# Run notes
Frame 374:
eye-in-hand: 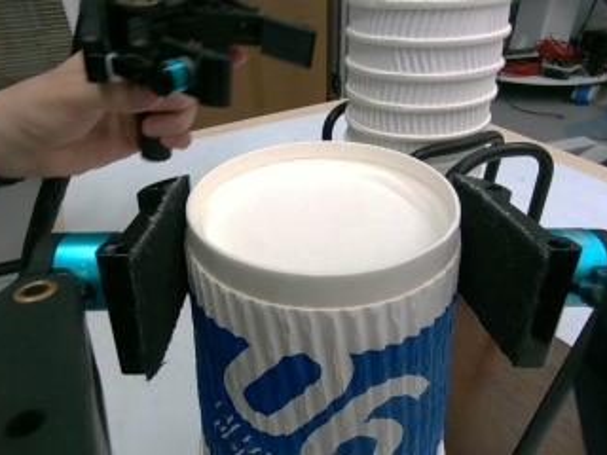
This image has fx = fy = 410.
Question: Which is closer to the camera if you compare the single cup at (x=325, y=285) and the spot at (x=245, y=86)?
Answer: The single cup at (x=325, y=285).

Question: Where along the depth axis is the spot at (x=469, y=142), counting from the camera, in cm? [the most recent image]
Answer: ~20.5cm.

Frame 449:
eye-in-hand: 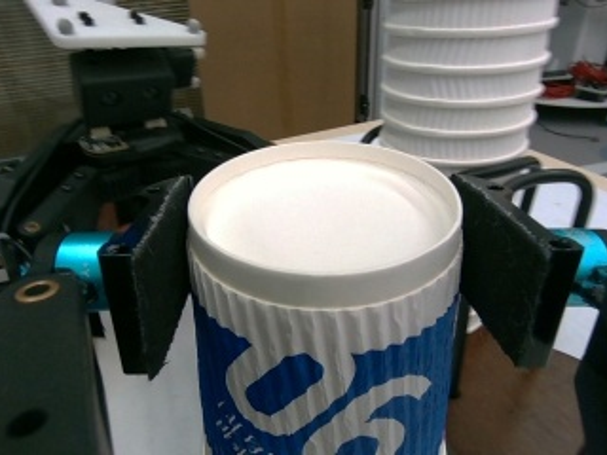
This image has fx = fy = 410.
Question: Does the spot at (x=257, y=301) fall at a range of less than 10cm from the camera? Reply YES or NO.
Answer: YES.

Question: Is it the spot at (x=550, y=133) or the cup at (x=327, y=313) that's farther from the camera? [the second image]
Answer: The spot at (x=550, y=133).

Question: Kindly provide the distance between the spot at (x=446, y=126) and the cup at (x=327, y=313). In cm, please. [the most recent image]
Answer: ~15.3cm.

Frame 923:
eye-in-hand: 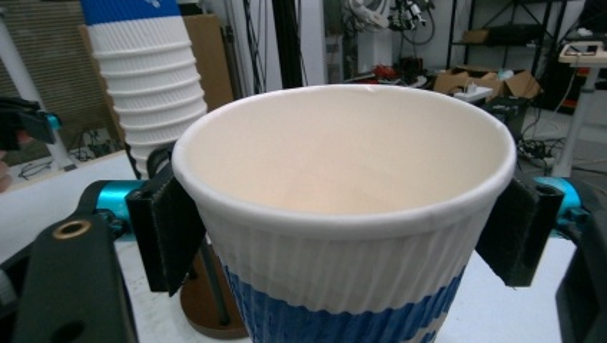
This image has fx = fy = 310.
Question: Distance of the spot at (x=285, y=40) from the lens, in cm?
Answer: ~143.4cm.

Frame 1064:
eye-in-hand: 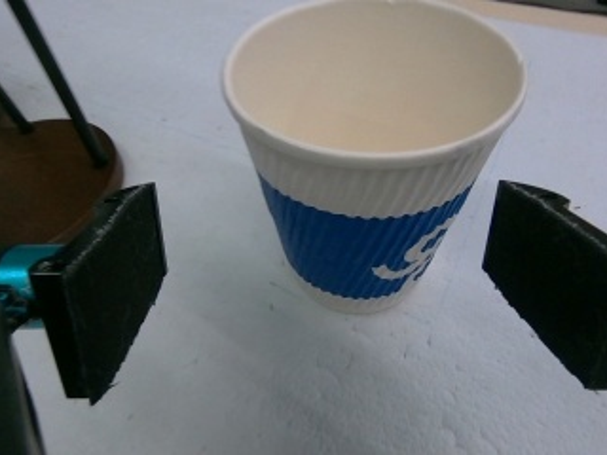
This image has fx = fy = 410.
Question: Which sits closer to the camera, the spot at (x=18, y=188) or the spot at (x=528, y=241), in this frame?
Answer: The spot at (x=528, y=241).

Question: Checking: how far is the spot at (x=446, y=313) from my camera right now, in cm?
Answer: ~16.0cm.

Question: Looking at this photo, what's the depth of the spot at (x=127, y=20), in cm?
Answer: ~34.0cm.

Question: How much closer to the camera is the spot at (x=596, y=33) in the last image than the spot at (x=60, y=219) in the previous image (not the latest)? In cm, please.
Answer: 13.7cm.

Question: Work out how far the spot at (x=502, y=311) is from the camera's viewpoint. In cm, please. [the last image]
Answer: ~15.9cm.

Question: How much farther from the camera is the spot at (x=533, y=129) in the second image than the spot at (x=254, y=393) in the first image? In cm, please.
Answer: 239.6cm.

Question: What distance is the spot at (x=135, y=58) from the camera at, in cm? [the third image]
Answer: ~23.9cm.

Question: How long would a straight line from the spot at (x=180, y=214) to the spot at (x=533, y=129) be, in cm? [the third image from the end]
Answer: ~282.1cm.

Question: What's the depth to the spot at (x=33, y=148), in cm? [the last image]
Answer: ~22.0cm.

